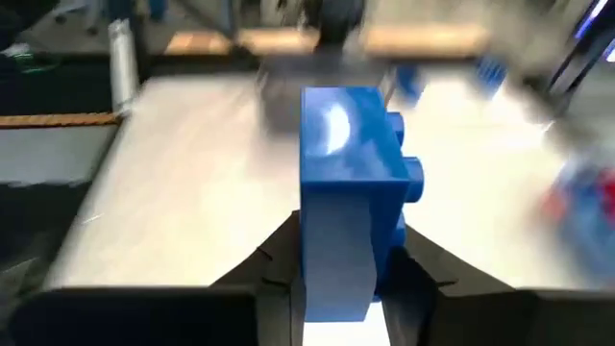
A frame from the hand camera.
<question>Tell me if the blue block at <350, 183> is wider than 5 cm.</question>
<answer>Nope.</answer>
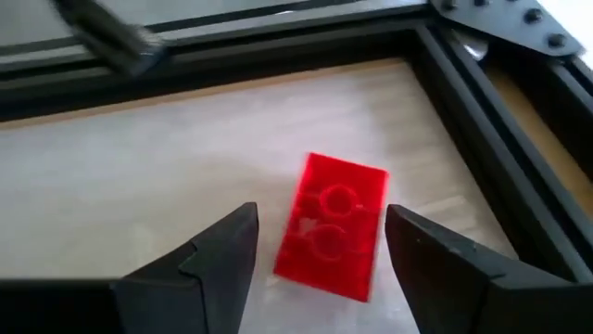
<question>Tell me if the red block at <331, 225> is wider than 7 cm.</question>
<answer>Nope.</answer>
